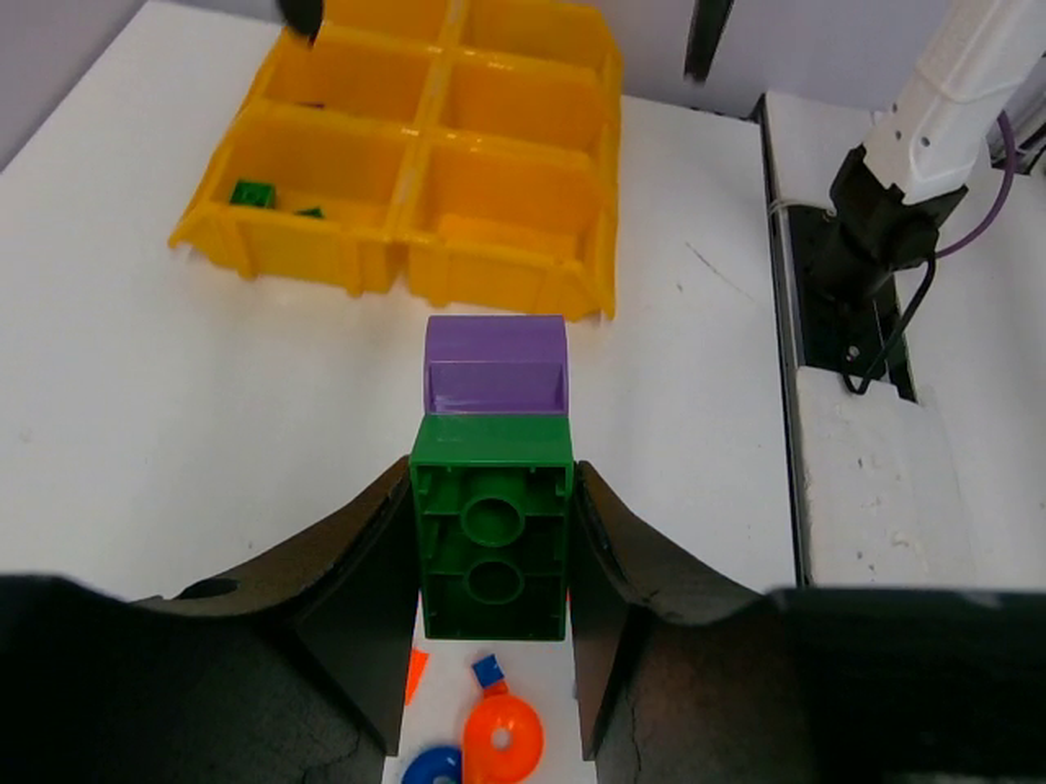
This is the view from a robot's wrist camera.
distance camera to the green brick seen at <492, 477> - 0.127 m.
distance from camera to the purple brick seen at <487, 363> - 0.140 m.
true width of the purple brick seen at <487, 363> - 0.031 m.
